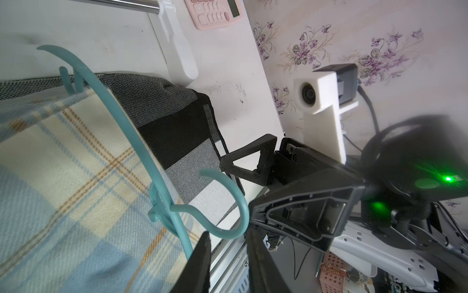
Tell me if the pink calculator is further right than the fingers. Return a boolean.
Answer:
false
